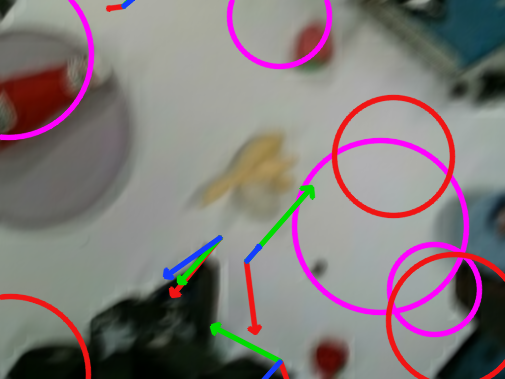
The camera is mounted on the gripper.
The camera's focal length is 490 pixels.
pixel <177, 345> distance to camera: 0.099 metres.
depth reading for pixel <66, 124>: 0.562 metres.
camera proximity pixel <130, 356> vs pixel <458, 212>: Pixel <130, 356>.
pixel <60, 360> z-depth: 0.093 metres.
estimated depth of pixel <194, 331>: 0.110 metres.
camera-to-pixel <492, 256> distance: 0.574 metres.
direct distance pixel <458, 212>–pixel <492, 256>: 0.063 metres.
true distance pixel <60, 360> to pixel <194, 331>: 0.029 metres.
